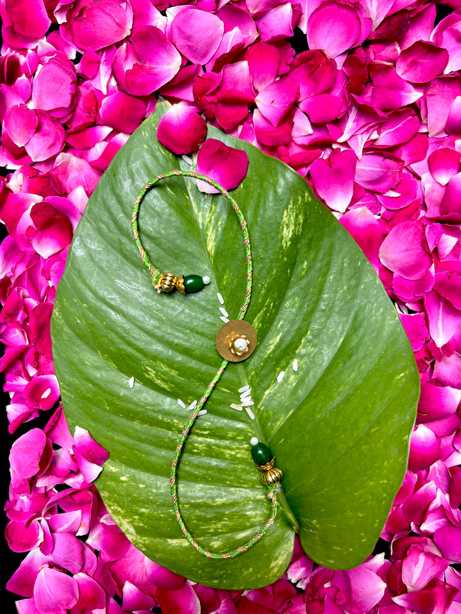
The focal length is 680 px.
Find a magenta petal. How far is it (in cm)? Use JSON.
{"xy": [146, 62], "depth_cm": 37.7}
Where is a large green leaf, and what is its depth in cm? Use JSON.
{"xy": [181, 358], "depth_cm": 36.0}
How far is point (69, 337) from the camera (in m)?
0.360
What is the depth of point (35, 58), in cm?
39.4
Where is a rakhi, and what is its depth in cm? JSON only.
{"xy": [226, 348], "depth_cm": 35.3}
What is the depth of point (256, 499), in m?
0.362
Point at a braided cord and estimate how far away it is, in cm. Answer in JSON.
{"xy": [216, 376], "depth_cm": 35.5}
